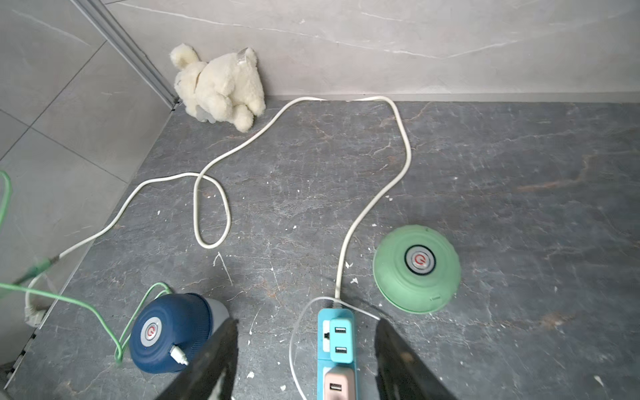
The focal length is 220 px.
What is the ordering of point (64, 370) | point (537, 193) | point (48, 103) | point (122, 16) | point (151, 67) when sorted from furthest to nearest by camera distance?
point (151, 67), point (122, 16), point (48, 103), point (64, 370), point (537, 193)

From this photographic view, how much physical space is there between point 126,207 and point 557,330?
79.4 centimetres

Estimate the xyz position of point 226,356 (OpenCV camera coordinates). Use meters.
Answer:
(-0.027, 0.048, 0.074)

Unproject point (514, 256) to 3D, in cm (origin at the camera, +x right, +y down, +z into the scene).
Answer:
(27.8, 7.0, 30.1)

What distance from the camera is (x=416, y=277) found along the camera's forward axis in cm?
22.1

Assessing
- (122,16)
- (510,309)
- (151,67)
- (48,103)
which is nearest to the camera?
(510,309)

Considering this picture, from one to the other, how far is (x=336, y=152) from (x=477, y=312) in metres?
0.317

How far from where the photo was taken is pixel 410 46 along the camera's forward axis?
1.319 feet

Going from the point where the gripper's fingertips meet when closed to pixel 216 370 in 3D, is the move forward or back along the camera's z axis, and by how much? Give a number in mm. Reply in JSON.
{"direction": "back", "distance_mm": 28}

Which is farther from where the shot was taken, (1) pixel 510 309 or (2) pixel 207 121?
(2) pixel 207 121

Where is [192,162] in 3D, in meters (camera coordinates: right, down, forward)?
(-0.283, -0.087, 0.547)

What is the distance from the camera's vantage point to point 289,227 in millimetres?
405

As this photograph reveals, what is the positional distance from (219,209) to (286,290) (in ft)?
0.709

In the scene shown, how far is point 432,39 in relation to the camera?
383mm

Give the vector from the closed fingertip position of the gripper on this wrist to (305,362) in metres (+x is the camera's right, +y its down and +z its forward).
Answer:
(-0.005, 0.161, 0.218)

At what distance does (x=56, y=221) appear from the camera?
1.714 feet

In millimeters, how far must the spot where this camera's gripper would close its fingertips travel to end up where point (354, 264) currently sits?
268

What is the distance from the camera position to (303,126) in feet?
1.629

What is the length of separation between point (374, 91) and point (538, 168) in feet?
1.029

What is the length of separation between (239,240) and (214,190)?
0.451ft

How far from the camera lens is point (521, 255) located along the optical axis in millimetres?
299

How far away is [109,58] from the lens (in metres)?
0.581

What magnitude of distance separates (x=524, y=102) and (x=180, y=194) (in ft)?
2.273

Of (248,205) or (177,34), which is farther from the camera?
(177,34)

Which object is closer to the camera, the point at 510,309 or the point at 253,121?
the point at 510,309

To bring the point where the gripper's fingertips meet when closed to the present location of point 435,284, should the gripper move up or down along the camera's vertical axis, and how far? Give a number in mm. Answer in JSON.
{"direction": "down", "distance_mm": 24}

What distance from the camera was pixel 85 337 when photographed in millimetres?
422
